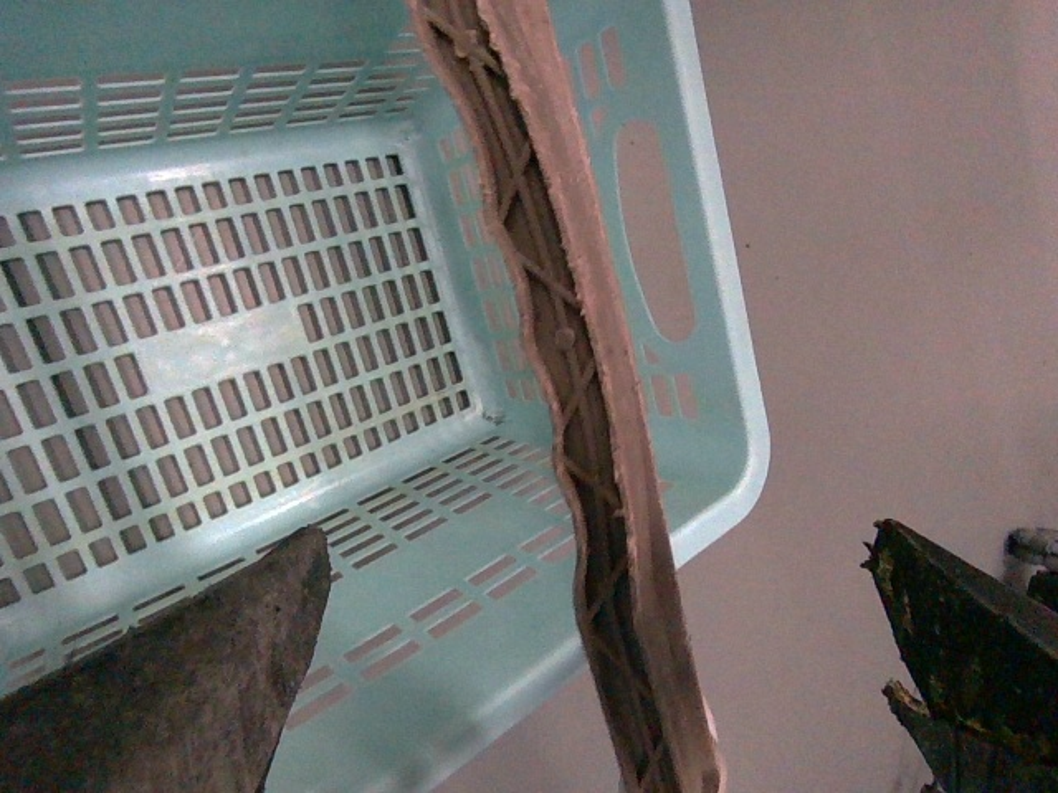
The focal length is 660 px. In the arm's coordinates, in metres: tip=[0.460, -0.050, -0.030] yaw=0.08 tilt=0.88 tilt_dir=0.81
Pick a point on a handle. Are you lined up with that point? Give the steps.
Handle: at (579, 415)
Spot straight below the gripper: (567, 518)
Gap right in the image: about -0.001 m
Gap up in the image: about 0.017 m
Image right, in the arm's axes = (cos(yaw), sin(yaw)) = (cos(0.08), sin(0.08)) = (0.997, 0.080)
Image up, in the arm's axes = (-sin(yaw), cos(yaw)) = (-0.080, 0.997)
Move = gap right * image right + gap up * image up = -0.001 * (0.997, 0.080) + 0.017 * (-0.080, 0.997) = (-0.002, 0.017) m
New position = tip + move = (0.460, -0.050) + (-0.002, 0.017) = (0.458, -0.033) m
Length of the move = sqrt((-0.002)^2 + 0.017^2) = 0.017 m
Lined up (within 0.02 m)? 0.017 < 0.02, so yes
